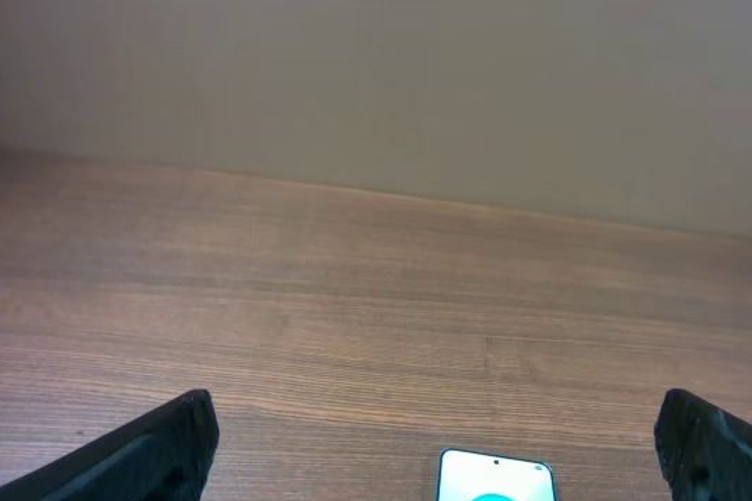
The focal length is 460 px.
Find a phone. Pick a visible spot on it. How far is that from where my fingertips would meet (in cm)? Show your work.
Where the fingertips would meet: at (436, 413), depth ~ 9.5 cm
Phone: at (482, 477), depth ~ 26.4 cm
Forward = object depth - fingertip depth = 26.4 - 9.5 = 16.9 cm
Right of the fingertips ~ 2.5 cm
Down from the fingertips ~ 9.8 cm
Straight-line distance = sqrt(forward**2 + right**2 + down**2) = sqrt(16.9**2 + 2.5**2 + 9.8**2) = 19.7 cm
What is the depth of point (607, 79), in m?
0.556
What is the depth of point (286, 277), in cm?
41.8
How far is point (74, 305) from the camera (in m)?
0.346
